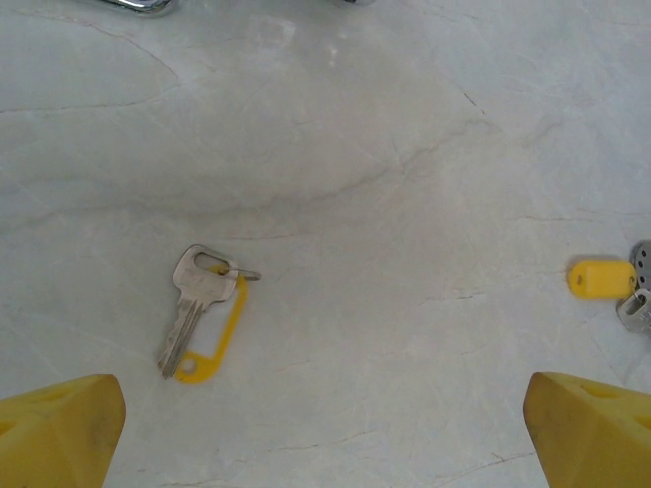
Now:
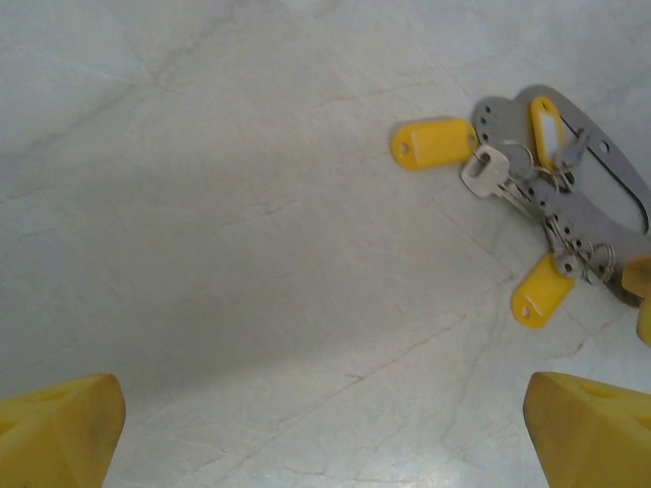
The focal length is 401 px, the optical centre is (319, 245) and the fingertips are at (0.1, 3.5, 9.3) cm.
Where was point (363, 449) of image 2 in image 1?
out of view
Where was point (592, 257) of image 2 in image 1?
out of view
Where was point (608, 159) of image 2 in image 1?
out of view
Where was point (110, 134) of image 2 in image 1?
[365, 203]
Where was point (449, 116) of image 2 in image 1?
[613, 255]
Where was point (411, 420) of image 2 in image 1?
out of view
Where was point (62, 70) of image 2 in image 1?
[343, 145]
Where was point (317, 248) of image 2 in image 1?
[491, 338]
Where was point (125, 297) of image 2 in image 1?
[349, 337]
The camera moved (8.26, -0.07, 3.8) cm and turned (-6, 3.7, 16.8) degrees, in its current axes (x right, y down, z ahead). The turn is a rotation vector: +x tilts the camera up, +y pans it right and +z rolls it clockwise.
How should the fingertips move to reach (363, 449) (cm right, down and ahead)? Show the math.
Same point in image 1: out of view, so can't triangulate
Depth by eye ≈ 16.4 cm
Right of the camera ≈ 1.8 cm
Down from the camera ≈ 8.5 cm
Offset = (right, down, depth) − fingertips = (1.8, 8.5, 16.4) − (0.1, 3.5, 9.3) = (1.7, 5.0, 7.1) cm
Is that point where the fingertips would close? no
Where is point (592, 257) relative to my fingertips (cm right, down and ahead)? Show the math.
Same point in image 1: out of view, so can't triangulate
Depth by eye ≈ 22.3 cm
Right of the camera ≈ 15.4 cm
Down from the camera ≈ 0.7 cm
Offset = (right, down, depth) − fingertips = (15.4, 0.7, 22.3) − (0.1, 3.5, 9.3) = (15.3, -2.8, 13.0) cm
Is that point where the fingertips would close? no
